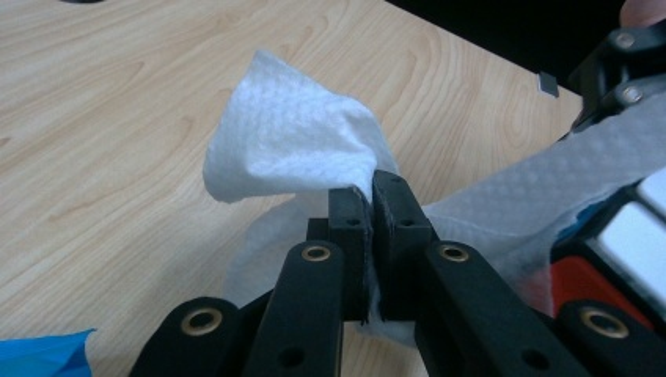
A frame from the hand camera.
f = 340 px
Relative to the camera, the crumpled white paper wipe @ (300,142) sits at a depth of 4.4in.
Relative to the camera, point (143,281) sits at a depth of 6.2in.
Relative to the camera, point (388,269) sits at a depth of 3.1in.
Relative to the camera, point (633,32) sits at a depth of 4.2in.
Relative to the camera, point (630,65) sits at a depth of 4.3in.
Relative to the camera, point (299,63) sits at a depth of 11.6in.
